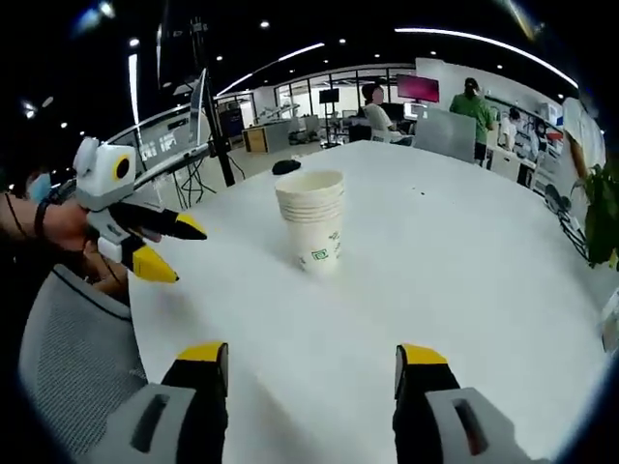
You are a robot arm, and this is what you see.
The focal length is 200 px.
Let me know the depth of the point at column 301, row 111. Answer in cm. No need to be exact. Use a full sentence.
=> The z-distance from the camera to the point at column 301, row 111 is 509 cm.
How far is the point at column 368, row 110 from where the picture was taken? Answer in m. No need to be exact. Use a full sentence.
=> The point at column 368, row 110 has a depth from the camera of 1.71 m.
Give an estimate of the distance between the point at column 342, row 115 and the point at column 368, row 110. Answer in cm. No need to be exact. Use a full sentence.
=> The vector from the point at column 342, row 115 to the point at column 368, row 110 has a length of 342 cm.
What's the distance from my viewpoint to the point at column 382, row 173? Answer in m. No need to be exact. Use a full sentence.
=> Measured from the camera, the point at column 382, row 173 is 0.54 m away.
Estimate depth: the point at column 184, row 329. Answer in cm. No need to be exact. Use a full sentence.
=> The camera is separated from the point at column 184, row 329 by 21 cm.
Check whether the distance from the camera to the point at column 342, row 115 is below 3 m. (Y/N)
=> N
